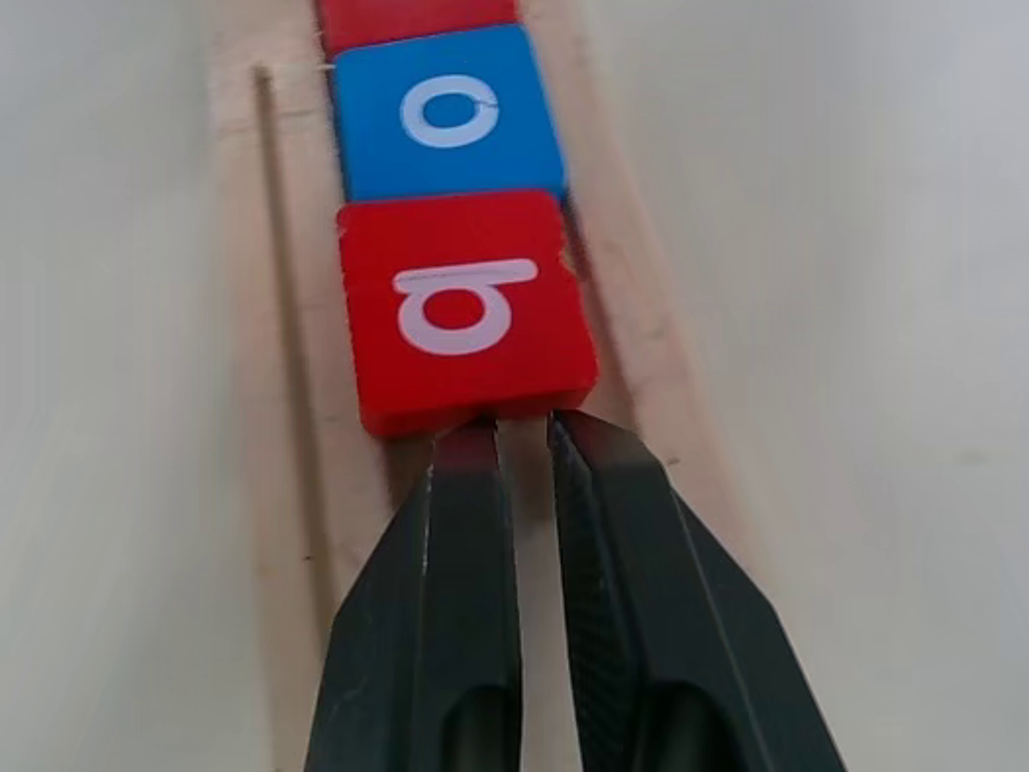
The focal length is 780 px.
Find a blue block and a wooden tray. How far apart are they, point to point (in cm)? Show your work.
Blue block: at (443, 112), depth: about 11.3 cm
Wooden tray: at (326, 482), depth: about 10.0 cm
Difference across the image: about 5.5 cm
Depth difference = 11.3 - 10.0 = 1.3 cm
Distance = sqrt(difference across the image^2 + depth difference^2) = sqrt(5.5^2 + 1.3^2) = 5.7 cm
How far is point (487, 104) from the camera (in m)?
0.114
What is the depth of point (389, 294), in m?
0.100
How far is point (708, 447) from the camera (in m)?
0.104
